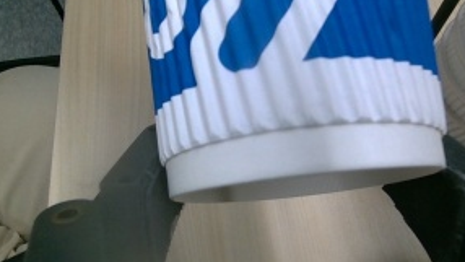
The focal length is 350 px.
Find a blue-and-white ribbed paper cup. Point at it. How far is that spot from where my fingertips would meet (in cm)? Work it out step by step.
Where the fingertips would meet: at (284, 142), depth ≈ 11.2 cm
Blue-and-white ribbed paper cup: at (298, 103), depth ≈ 5.7 cm
Forward = object depth - fingertip depth = 5.7 - 11.2 = -5.5 cm
Right of the fingertips ≈ -0.2 cm
Down from the fingertips ≈ -0.9 cm
Distance = sqrt(forward^2 + right^2 + down^2) = sqrt((-5.5)^2 + (-0.2)^2 + (-0.9)^2) = 5.6 cm
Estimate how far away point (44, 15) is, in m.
1.17
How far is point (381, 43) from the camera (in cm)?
6.1
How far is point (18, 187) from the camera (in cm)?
32.5
